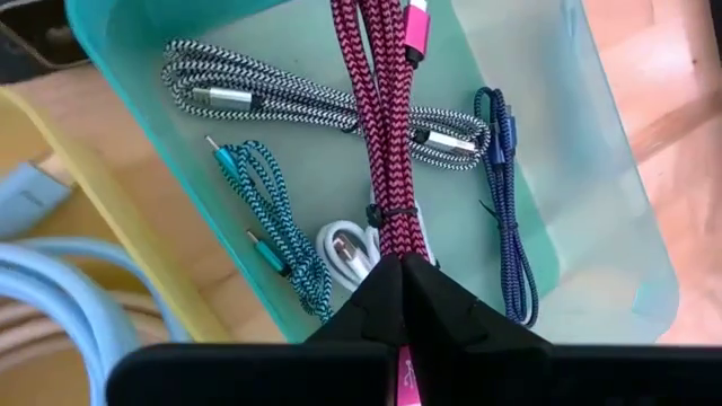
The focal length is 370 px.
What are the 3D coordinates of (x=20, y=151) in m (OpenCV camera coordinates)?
(-0.139, -0.022, 0.147)

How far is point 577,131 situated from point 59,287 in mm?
301

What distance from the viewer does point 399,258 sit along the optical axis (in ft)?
0.329

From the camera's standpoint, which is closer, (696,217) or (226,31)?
(226,31)

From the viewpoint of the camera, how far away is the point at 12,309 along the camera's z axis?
146 mm

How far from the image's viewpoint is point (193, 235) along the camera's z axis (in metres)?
0.174

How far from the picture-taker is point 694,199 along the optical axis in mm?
315

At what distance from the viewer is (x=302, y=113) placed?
17.7 cm

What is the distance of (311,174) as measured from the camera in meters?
0.191

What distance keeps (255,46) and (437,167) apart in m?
0.118

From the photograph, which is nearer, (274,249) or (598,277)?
(274,249)

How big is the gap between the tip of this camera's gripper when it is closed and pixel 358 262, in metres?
0.076

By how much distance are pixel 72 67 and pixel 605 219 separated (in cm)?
33.8

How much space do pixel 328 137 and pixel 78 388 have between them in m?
0.163

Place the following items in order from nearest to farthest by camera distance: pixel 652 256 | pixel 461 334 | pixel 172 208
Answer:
pixel 461 334 → pixel 172 208 → pixel 652 256

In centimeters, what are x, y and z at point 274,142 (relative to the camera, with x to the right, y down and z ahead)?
(-4.4, -3.2, 18.4)

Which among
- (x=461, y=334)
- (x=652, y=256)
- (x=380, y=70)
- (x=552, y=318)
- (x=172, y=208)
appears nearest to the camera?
(x=461, y=334)

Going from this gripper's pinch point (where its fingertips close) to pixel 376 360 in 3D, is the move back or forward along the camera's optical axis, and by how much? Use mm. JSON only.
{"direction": "back", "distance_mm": 75}

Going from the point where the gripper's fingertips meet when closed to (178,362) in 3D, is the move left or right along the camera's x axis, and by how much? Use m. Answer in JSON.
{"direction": "left", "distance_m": 0.028}

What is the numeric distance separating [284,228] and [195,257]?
45 millimetres

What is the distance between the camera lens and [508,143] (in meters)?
0.219

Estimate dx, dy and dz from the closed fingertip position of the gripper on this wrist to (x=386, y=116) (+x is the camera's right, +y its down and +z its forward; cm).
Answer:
(-0.3, -4.6, 0.5)

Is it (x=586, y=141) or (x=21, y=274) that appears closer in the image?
(x=21, y=274)

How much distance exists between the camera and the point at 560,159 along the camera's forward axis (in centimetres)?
25.3

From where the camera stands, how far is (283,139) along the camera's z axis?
0.185 metres

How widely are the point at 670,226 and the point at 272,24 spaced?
347 millimetres

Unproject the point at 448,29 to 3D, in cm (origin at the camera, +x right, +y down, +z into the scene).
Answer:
(5.1, -10.4, 21.5)
